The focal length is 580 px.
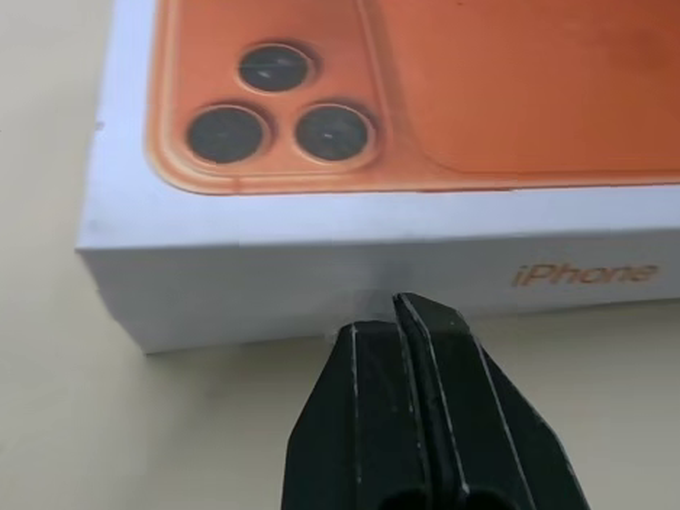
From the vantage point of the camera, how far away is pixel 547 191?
0.10 m

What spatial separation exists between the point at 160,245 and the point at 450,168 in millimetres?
50

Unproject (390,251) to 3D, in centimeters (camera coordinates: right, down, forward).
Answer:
(0.9, -0.1, 9.8)

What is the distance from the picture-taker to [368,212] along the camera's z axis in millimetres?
97

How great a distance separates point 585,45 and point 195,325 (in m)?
0.10

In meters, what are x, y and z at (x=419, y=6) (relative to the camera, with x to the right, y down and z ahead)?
(0.017, -0.054, 0.126)

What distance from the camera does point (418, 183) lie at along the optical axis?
101mm

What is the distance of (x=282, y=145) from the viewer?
9.8 cm

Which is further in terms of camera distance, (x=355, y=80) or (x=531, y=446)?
(x=355, y=80)

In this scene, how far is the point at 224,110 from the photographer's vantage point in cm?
10.2

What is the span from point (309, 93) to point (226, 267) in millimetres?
35

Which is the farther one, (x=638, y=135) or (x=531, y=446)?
(x=638, y=135)

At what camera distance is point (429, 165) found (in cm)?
10.1

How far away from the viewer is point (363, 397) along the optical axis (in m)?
0.07

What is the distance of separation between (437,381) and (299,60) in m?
0.07

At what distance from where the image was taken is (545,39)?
123 mm

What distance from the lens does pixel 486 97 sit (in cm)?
10.8

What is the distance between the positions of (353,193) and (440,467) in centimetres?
5.1

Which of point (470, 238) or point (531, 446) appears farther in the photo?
point (470, 238)

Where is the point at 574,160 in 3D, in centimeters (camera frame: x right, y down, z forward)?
(4.1, -1.7, 10.2)
